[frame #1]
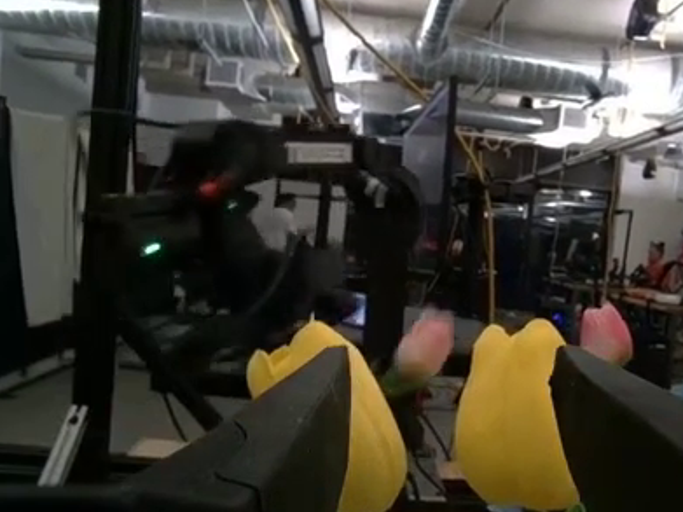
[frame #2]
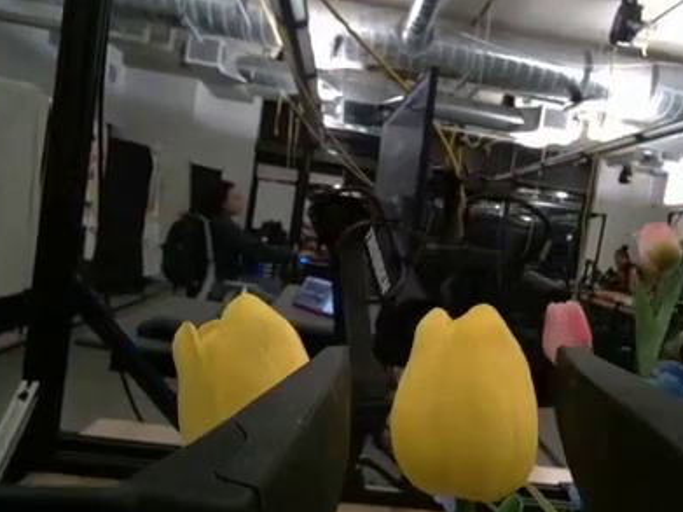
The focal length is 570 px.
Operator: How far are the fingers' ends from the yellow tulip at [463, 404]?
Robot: 2.3 cm from the fingertips.
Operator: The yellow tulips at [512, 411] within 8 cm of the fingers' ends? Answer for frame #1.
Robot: Yes
